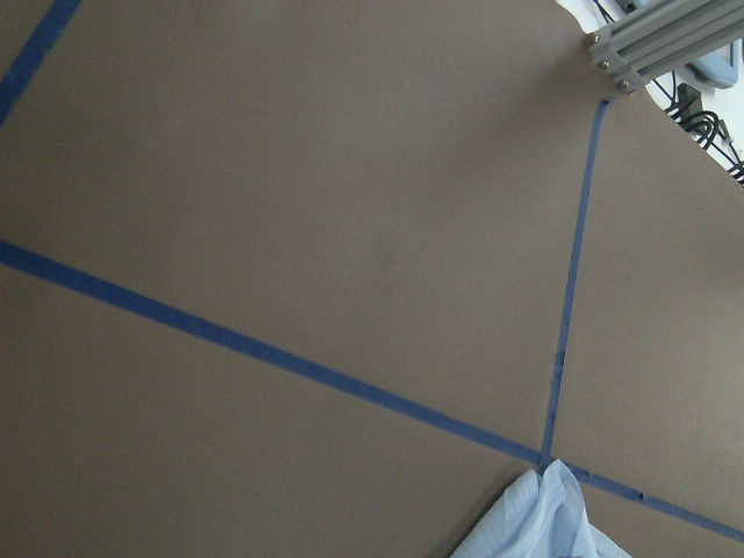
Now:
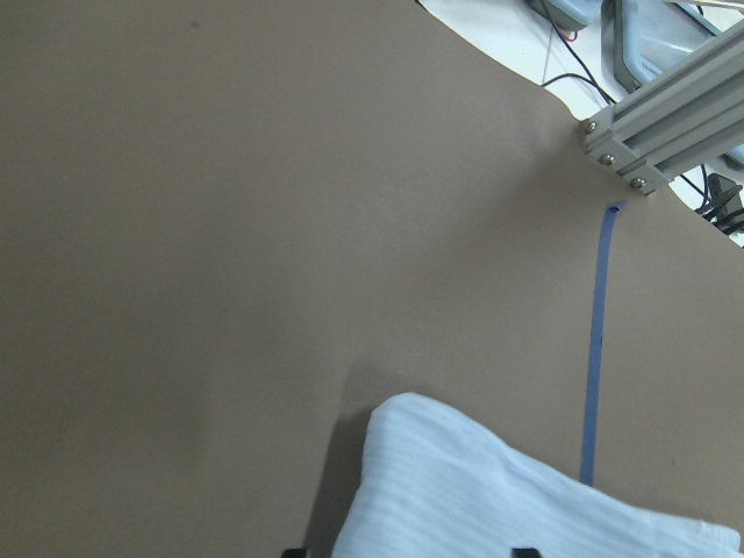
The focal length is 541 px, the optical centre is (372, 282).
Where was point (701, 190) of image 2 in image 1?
[669, 94]
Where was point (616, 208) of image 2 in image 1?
[607, 102]
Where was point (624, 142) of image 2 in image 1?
[618, 52]
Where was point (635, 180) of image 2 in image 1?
[622, 82]
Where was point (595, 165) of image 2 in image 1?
[594, 68]
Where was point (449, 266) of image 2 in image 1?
[496, 134]
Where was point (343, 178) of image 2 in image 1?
[432, 68]
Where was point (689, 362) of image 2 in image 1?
[647, 216]
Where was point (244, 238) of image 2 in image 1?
[378, 105]
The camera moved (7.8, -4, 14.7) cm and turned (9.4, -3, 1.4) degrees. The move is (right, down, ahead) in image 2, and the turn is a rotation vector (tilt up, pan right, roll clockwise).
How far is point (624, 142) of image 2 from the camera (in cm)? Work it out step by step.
Same point in image 1: (618, 52)
Lens distortion: small
Corrected for the turn = (618, 52) rotated by (-9.4, 3, -1.4) degrees = (634, 141)
Disparity in x = 634 - 624 = 10 px
Pixels from centre = 634 - 372 = 262 px
Depth = (focal length * move right - pixels from centre * move ahead) / disparity = (541 * 7.8 - 262 * 14.7) / 10 = (4219.8 - 3851.4) / 10 = 368.4 / 10 = 36.8 cm
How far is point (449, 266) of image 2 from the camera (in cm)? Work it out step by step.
Same point in image 1: (496, 134)
Lens distortion: small
Corrected for the turn = (496, 134) rotated by (-9.4, 3, -1.4) degrees = (519, 222)
Disparity in x = 519 - 449 = 70 px
Pixels from centre = 519 - 372 = 147 px
Depth = (focal length * move right - pixels from centre * move ahead) / disparity = (541 * 7.8 - 147 * 14.7) / 70 = (4219.8 - 2160.9) / 70 = 2058.9 / 70 = 29.4 cm
